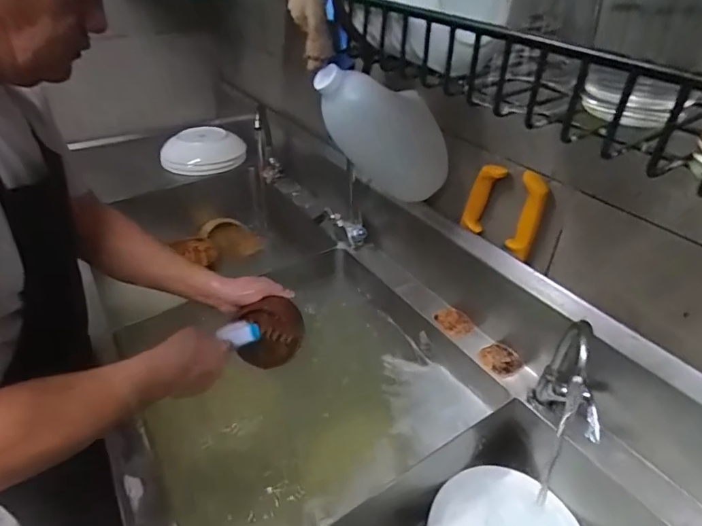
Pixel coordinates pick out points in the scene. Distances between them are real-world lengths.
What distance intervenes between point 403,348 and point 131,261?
549mm

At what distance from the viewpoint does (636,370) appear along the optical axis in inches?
24.41

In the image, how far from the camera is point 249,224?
1486 millimetres

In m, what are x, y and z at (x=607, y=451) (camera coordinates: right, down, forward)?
(0.365, 0.269, 0.647)

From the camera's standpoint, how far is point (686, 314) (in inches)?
21.83

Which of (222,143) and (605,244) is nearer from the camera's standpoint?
(605,244)

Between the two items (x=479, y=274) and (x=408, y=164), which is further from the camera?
(x=408, y=164)

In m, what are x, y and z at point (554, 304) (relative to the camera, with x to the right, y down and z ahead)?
(0.307, 0.063, 0.685)

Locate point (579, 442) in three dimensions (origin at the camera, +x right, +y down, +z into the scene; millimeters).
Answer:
(331, 261, 659)

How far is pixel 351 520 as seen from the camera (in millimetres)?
613

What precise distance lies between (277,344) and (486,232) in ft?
1.470

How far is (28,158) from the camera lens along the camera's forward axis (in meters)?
0.596

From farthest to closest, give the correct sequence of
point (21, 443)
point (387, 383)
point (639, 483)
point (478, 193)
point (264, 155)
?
point (264, 155), point (387, 383), point (478, 193), point (639, 483), point (21, 443)

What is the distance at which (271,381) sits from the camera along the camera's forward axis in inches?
34.15

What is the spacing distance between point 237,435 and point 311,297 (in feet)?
1.279

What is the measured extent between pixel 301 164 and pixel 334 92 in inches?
27.15

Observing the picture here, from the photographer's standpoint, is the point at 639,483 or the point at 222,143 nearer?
the point at 639,483

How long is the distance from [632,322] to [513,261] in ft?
0.626

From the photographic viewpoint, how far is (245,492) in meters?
0.702

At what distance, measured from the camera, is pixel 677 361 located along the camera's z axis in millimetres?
568

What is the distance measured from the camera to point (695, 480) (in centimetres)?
60.0

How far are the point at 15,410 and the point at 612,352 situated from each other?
71.1cm

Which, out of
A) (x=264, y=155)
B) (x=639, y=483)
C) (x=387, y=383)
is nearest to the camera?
(x=639, y=483)
